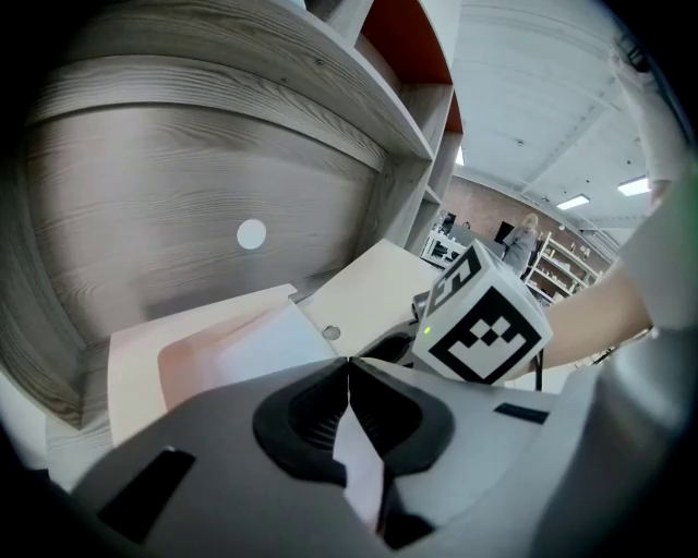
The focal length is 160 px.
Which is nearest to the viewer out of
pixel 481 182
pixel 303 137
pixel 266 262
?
pixel 303 137

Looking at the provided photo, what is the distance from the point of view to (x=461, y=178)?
3659 millimetres

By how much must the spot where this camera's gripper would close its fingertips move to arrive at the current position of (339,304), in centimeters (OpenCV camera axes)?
(-2.3, -0.5, 17.8)

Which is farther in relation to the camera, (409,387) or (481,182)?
(481,182)

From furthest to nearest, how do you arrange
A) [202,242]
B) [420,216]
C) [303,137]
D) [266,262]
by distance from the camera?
[420,216], [266,262], [303,137], [202,242]

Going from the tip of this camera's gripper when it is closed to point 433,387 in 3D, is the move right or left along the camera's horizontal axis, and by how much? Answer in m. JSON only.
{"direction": "right", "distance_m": 0.030}

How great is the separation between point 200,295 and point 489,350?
333 millimetres

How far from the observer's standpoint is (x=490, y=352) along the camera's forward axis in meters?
0.063

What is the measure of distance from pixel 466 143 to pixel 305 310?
444.4 cm

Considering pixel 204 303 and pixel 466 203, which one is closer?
pixel 204 303

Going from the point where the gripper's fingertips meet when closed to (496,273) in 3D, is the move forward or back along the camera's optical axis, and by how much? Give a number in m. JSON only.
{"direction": "back", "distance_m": 0.048}

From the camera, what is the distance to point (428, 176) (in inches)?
12.28

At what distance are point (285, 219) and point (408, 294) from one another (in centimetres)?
26.4

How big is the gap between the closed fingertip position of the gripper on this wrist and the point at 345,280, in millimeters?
220

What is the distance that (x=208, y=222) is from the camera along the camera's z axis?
0.175 m

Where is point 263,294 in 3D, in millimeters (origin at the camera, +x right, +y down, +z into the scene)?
(-115, 23, 208)

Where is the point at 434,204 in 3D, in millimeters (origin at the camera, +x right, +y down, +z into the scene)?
(308, -262, 521)

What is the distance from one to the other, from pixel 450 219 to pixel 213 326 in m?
4.059

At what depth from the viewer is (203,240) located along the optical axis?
0.587 feet

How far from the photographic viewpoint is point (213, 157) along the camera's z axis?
13.8 centimetres

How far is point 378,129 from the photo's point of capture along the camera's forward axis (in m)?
0.227

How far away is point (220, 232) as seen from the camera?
194 mm

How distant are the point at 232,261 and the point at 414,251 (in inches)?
23.45

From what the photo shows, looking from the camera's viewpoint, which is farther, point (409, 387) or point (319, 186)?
point (319, 186)

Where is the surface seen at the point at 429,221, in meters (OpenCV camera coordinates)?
(0.298, -0.206, 0.554)

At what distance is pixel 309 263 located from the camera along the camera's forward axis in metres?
0.369

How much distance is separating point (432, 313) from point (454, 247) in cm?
252.0
